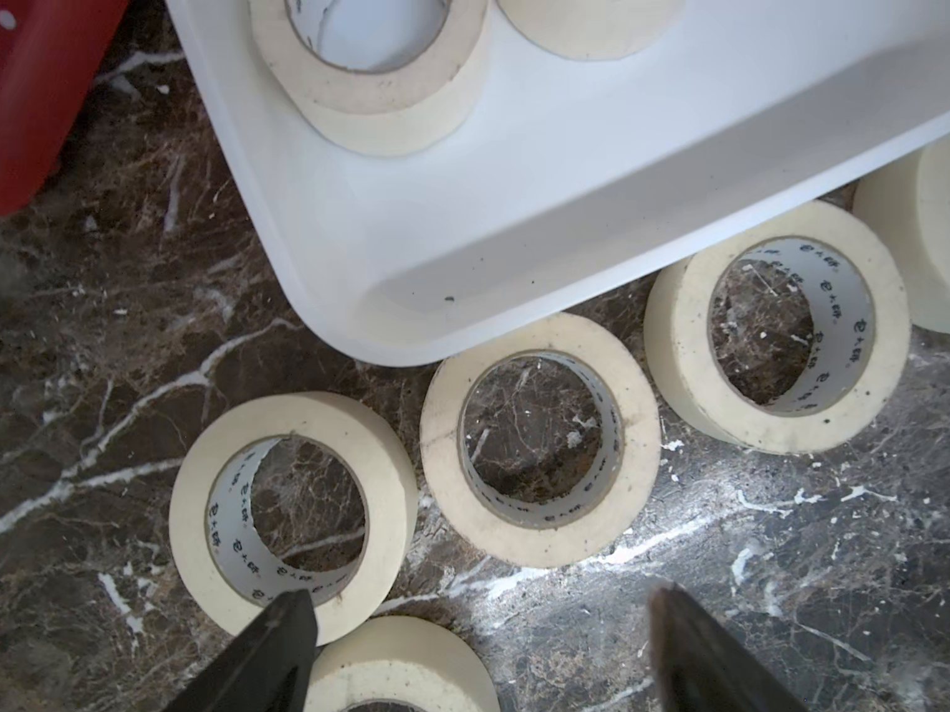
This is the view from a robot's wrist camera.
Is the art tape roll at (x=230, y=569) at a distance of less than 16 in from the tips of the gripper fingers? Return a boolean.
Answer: True
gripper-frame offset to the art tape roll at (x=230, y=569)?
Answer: Left: 4.9 in, down: 3.4 in, forward: 3.2 in
